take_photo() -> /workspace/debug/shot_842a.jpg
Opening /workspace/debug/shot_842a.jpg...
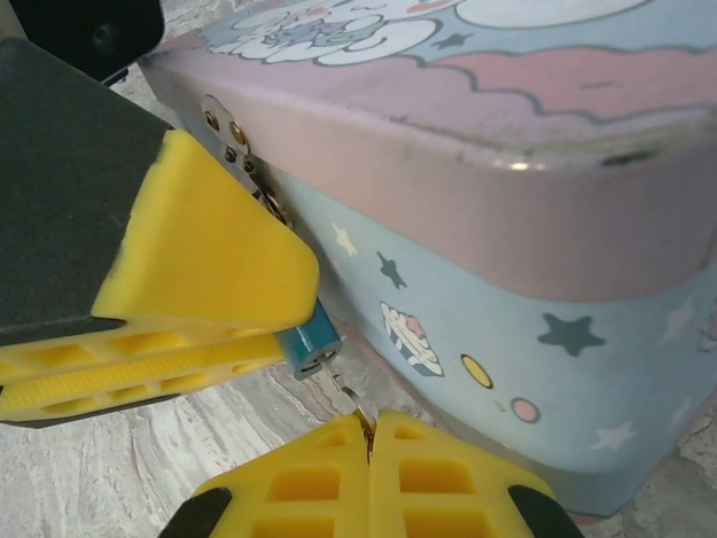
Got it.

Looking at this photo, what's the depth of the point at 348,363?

0.188 m

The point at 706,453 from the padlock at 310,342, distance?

0.120 m

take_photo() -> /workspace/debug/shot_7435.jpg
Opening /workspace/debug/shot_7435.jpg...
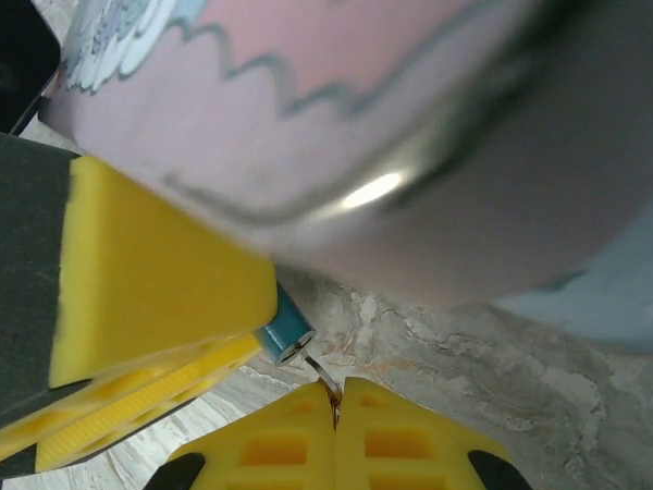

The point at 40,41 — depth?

0.125 m

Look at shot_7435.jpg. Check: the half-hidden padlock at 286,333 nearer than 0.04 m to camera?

nope

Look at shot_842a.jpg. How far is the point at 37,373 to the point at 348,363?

0.125 m

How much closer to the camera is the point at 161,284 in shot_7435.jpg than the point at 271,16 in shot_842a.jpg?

0.059 m

